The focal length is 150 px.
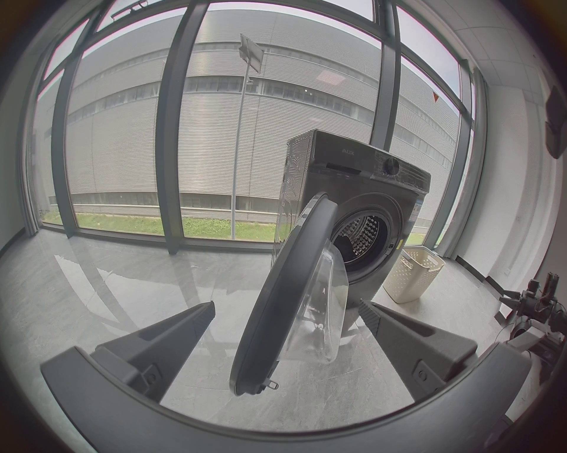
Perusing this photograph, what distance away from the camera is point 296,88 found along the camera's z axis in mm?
778

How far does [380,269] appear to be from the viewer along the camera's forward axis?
67.2cm

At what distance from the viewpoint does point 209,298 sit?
2.460 feet

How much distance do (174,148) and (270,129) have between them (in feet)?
2.08

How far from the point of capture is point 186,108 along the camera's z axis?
72.7 cm

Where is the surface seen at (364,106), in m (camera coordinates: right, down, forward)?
(0.612, -0.892, 0.873)

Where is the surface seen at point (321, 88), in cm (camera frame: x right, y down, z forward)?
(25.9, -91.9, 79.5)

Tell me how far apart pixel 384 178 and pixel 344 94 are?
2.829ft

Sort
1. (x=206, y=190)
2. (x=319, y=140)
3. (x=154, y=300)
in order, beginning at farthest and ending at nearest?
1. (x=206, y=190)
2. (x=154, y=300)
3. (x=319, y=140)

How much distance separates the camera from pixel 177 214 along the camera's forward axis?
3.221ft

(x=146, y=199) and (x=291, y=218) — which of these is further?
(x=146, y=199)

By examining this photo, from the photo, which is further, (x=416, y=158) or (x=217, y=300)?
(x=416, y=158)

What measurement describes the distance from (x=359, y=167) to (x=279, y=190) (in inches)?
28.09

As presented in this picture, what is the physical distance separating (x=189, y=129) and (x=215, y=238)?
81.4 cm

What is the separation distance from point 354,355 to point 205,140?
1.48m

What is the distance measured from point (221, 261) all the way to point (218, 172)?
24.56 inches

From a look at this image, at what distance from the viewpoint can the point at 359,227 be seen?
0.70 meters

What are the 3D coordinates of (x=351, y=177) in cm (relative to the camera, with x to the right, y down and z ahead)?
(21.1, -14.9, 43.1)

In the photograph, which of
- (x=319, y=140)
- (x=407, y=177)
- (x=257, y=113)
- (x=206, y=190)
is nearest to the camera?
(x=319, y=140)

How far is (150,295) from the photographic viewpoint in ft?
2.15

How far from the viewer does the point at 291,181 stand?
23.16 inches

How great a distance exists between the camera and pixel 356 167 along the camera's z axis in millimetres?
413

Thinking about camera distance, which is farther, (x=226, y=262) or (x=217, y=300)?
(x=226, y=262)
